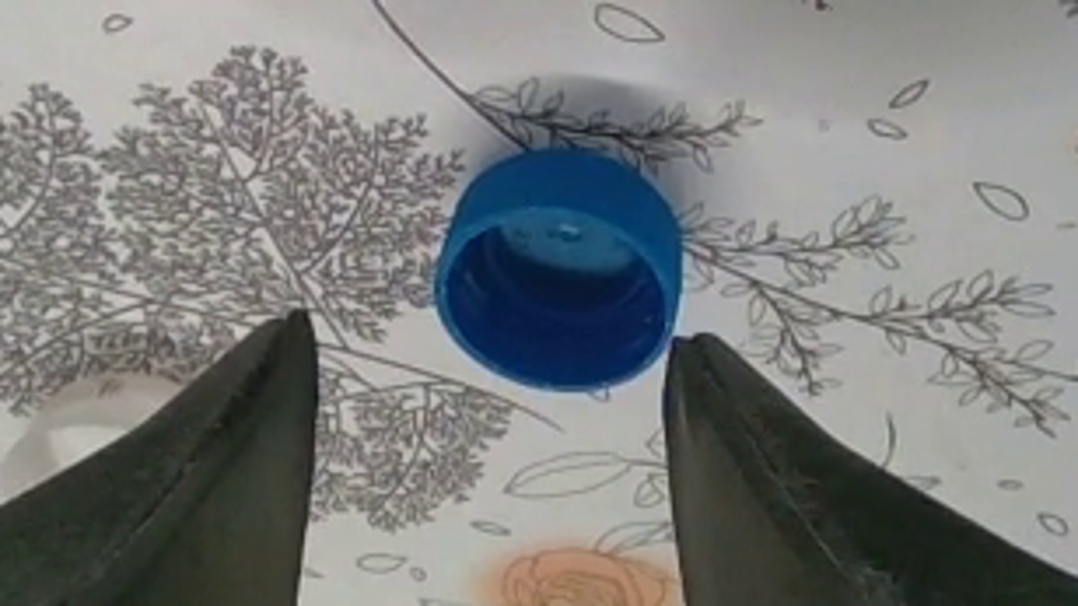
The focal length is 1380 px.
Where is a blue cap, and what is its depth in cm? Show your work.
Location: (561, 250)
Endpoints: (439, 271), (680, 271)
Size in the image = 680 − 439 = 241 px
True size ≈ 3.0 cm
Depth = focal length × true size ÷ size in the image = 1380 × 3.0 ÷ 241 = 17.2 cm
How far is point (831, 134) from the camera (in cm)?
16.7
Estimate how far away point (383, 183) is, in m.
0.18
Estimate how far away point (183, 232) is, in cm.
19.1
